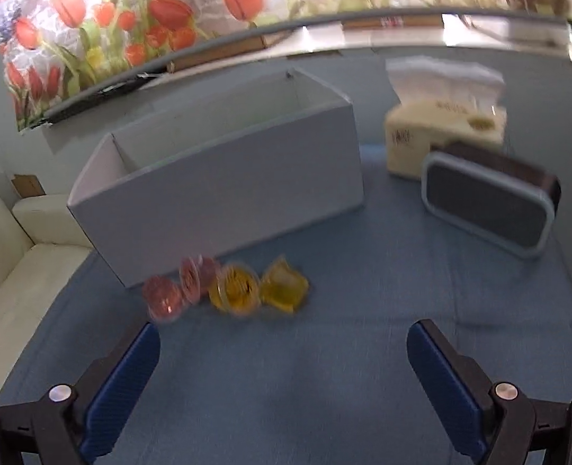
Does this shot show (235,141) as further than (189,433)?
Yes

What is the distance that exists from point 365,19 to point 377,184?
26.5 cm

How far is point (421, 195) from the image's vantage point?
315mm

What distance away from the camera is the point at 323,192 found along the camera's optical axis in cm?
32.8

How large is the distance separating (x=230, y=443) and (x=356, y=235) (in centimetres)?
22.2

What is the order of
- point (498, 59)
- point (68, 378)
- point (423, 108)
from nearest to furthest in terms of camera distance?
point (68, 378) → point (423, 108) → point (498, 59)

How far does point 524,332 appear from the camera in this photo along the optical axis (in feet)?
0.63

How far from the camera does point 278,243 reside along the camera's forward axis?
33.6cm

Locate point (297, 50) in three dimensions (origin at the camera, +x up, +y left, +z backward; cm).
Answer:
(30.8, -2.0, -48.8)

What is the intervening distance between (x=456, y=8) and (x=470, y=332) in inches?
17.76

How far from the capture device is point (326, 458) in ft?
0.56

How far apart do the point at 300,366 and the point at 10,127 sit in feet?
4.07

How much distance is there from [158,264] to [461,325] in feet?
0.96

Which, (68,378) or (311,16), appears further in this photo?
(311,16)

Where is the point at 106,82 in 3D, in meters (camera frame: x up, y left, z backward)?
(0.305, 0.363, -0.537)

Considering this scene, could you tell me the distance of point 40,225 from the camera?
96.0 centimetres

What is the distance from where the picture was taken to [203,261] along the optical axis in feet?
0.95

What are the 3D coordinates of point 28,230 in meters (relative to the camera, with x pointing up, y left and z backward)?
(0.010, 1.052, -1.025)

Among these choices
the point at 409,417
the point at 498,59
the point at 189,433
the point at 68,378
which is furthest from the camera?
the point at 498,59

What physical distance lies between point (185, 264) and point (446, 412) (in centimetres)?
26.2

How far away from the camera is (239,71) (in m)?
0.53

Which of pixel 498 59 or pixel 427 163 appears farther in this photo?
pixel 498 59

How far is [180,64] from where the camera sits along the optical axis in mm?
592
